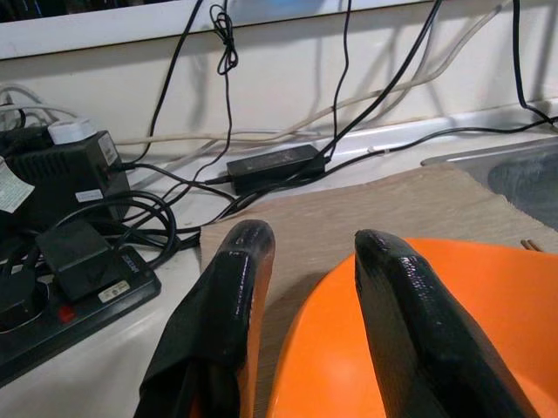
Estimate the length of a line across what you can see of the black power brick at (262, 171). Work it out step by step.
Actual size: about 13.4 cm
Edge pixels: (230, 179), (324, 157)
Size in the image = sqrt((324 - 230)^2 + (179 - 157)^2) = 97 px
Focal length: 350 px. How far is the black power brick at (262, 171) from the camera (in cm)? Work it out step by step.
Distance = focal length * actual size / size in the image = 350 * 13.4 / 97 = 48.4 cm
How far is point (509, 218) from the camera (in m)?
0.36
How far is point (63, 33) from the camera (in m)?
0.41
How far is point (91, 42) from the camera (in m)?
0.42
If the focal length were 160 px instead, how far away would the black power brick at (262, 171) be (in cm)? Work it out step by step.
Distance = focal length * actual size / size in the image = 160 * 13.4 / 97 = 22.1 cm
